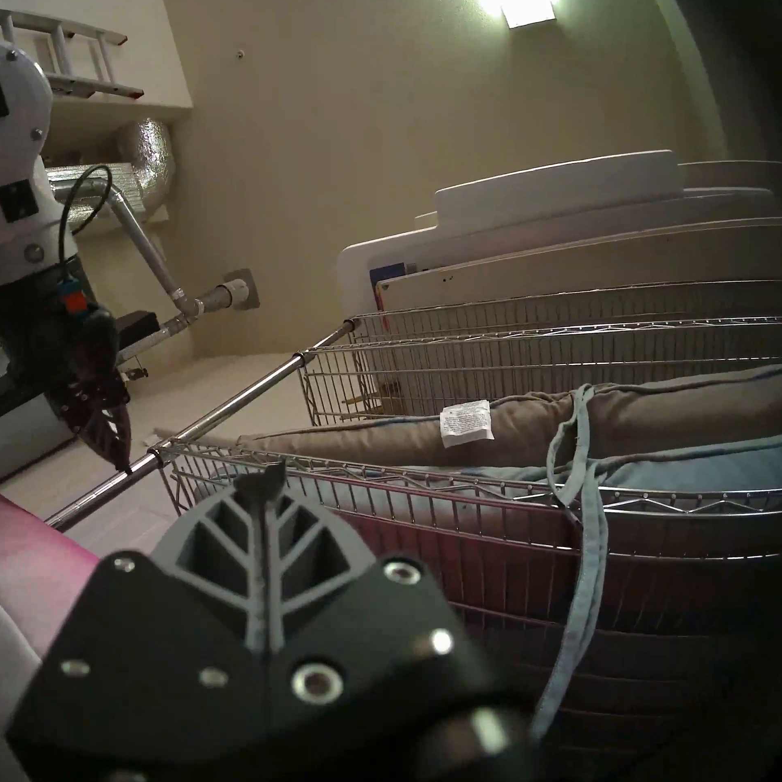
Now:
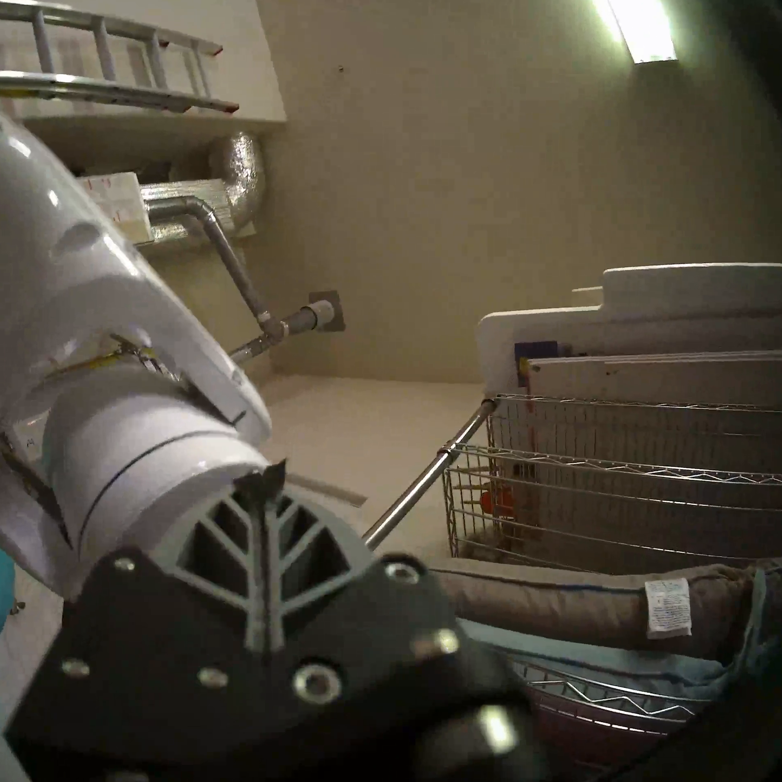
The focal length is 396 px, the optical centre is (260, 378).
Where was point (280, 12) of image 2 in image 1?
[184, 5]
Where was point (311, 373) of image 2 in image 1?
[232, 352]
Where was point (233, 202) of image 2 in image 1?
[143, 185]
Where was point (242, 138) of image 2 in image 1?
[149, 124]
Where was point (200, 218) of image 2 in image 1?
[108, 199]
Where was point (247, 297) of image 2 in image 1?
[158, 274]
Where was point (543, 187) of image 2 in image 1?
[425, 156]
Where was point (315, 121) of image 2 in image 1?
[218, 107]
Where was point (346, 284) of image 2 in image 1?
[258, 262]
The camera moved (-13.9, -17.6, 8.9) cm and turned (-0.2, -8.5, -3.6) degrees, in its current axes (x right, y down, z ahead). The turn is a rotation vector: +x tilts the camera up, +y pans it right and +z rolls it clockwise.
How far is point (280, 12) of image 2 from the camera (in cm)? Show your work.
Same point in image 1: (184, 5)
Lens distortion: too large to triangulate
Depth ≈ 214.3 cm
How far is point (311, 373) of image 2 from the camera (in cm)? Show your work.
Same point in image 1: (232, 352)
Lens distortion: small
Corrected for the turn = (232, 352) rotated by (0.2, 8.5, 3.6) degrees = (293, 351)
Disparity in y = 351 - 373 = -22 px
Pixels from centre = 351 - 378 = -27 px
Depth = (focal length * move down - pixels from centre * move ahead) / disparity = (396 * (-17.6) - (-27) * 8.9) / (-22) = (-6969.6 - (-240.3)) / (-22) = -6729.3 / (-22) = 305.9 cm
